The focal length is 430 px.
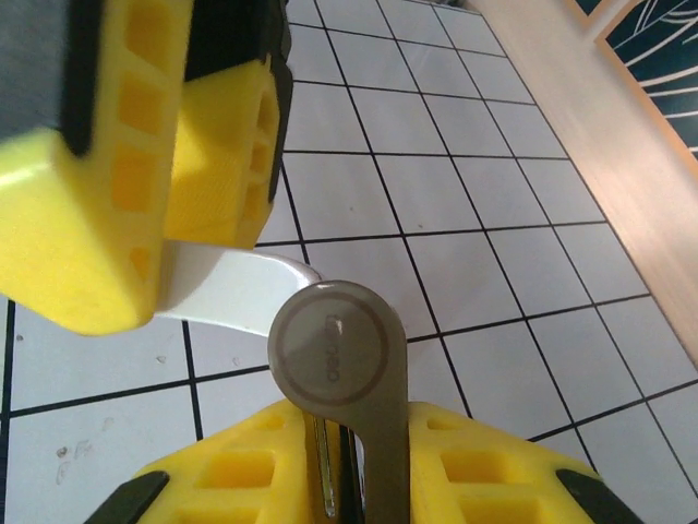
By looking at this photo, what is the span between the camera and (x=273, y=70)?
0.382ft

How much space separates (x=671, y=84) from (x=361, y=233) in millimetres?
382

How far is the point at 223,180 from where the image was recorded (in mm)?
110

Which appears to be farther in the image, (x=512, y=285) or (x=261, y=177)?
(x=512, y=285)

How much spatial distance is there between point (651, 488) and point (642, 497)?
15 millimetres

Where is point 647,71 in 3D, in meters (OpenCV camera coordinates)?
(0.336, -0.219, 0.480)

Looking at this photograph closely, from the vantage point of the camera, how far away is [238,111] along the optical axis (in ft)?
0.356

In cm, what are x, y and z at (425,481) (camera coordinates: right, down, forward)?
(1.1, 3.0, 6.0)

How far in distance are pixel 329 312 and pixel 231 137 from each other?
0.200ft

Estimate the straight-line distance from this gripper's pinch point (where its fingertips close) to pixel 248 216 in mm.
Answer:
63

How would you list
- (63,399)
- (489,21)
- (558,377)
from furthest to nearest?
(489,21) > (558,377) > (63,399)

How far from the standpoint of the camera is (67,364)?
10.35 inches

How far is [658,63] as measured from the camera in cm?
47.0

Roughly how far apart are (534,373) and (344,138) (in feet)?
0.954

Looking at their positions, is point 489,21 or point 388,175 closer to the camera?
point 388,175

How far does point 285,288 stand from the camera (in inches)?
3.16

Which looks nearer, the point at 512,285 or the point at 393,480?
the point at 393,480

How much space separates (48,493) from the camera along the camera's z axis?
0.231 m

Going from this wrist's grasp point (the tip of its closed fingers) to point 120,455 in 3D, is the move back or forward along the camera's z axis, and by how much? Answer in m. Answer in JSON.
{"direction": "forward", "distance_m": 0.157}

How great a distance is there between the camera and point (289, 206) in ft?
1.241

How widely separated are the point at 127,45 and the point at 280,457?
70 mm

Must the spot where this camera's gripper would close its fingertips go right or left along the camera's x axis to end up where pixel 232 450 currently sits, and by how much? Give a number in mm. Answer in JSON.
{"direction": "left", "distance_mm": 21}

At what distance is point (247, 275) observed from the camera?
8.1 cm

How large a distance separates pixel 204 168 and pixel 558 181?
0.527 meters

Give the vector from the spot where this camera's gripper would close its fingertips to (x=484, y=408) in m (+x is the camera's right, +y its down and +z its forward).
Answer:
(0.108, 0.081, 0.254)

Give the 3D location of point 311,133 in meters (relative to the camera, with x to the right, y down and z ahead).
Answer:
(-0.037, -0.133, 0.430)

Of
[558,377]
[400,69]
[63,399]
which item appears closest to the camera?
[63,399]
